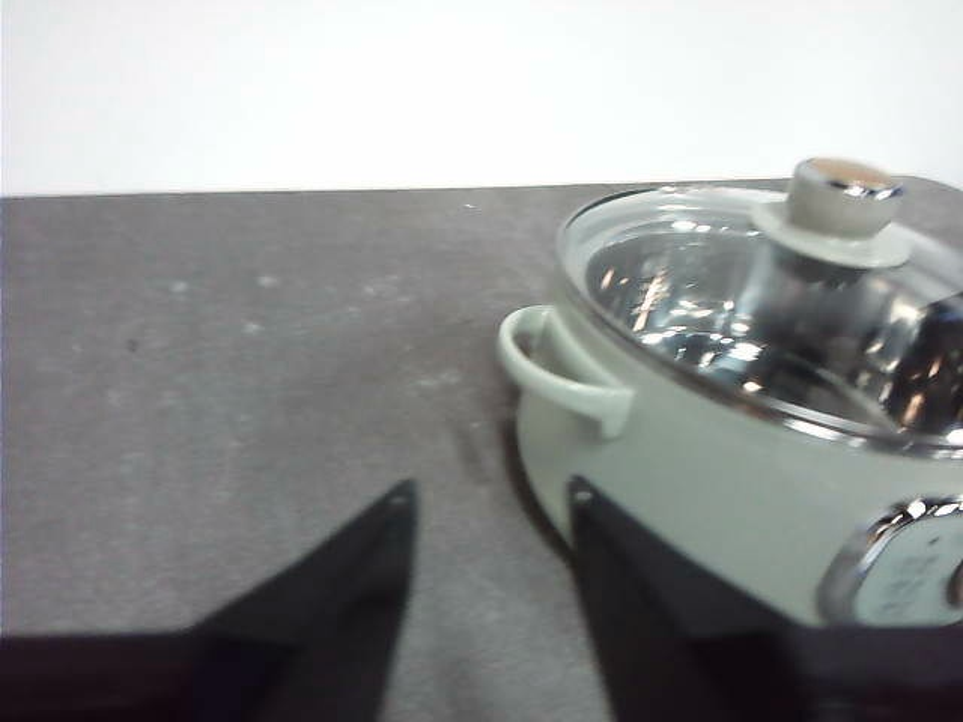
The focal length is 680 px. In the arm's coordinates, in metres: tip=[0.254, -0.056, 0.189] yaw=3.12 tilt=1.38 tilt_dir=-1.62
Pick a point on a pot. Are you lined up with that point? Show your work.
Pot: at (741, 361)
Spot straight below the gripper: below the image
Offset right in the image ≈ 0.171 m
Offset up in the image ≈ 0.270 m
Image right, in the arm's axes = (cos(yaw), sin(yaw)) = (cos(3.12), sin(3.12)) = (-1.000, 0.022)
Image up, in the arm's axes = (-sin(yaw), cos(yaw)) = (-0.022, -1.000)
Move = offset right × image right + offset up × image up = 0.171 × (-1.000, 0.022) + 0.270 × (-0.022, -1.000) = (-0.177, -0.266) m
Goal = tip + move = (0.254, -0.056) + (-0.177, -0.266) = (0.077, -0.322) m
Length of the move = √((-0.177)² + (-0.266)²) = 0.320 m
Lined up (within 0.02 m)? 0.320 ≥ 0.02, so no
